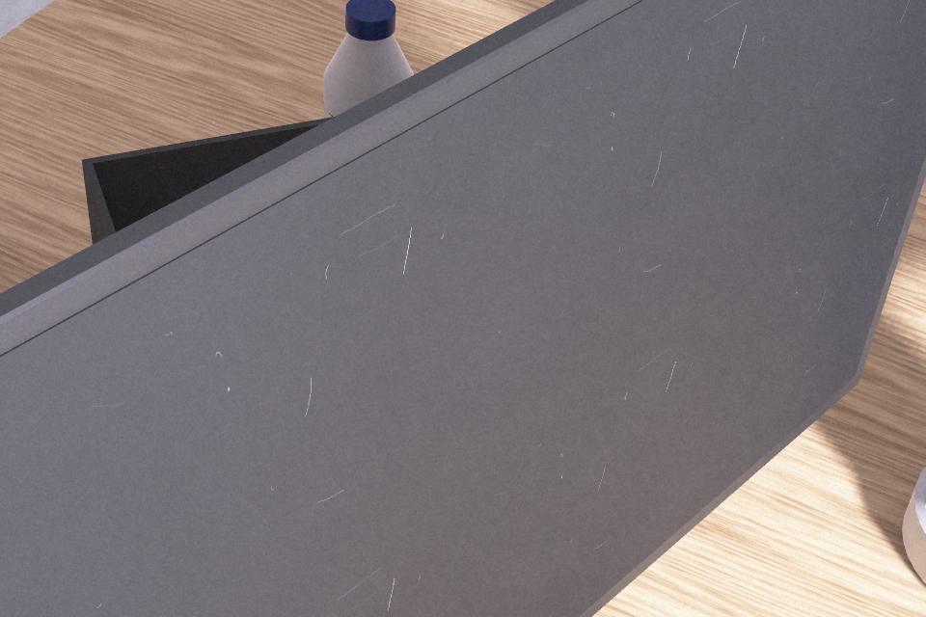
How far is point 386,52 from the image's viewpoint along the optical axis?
947 millimetres

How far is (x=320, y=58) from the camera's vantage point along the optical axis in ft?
3.890

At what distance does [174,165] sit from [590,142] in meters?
0.479

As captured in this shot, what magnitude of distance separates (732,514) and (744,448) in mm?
163

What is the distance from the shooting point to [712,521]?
2.871 feet

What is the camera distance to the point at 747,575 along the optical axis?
84.9 centimetres

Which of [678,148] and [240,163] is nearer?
[678,148]

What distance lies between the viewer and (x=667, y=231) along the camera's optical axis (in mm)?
544

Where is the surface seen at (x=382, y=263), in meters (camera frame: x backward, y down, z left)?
(-0.422, -0.012, 0.021)

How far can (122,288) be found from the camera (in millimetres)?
350

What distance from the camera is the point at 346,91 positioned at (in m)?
0.953

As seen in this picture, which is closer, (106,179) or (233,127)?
(106,179)

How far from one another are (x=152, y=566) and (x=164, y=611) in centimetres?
2.2

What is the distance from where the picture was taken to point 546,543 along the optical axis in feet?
1.993

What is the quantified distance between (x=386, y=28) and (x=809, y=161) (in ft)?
1.282

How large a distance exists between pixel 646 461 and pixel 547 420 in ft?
0.342

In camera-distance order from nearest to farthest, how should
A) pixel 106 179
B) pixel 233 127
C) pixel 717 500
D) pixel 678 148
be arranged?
pixel 678 148 → pixel 717 500 → pixel 106 179 → pixel 233 127

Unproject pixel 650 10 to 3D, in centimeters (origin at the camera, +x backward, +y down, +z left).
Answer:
(-45.8, -8.6, -5.4)

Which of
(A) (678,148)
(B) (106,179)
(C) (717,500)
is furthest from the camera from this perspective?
(B) (106,179)

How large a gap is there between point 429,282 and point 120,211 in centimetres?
50.6

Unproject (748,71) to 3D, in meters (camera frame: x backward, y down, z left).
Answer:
(-0.527, -0.079, -0.095)

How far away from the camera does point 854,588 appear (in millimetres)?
846
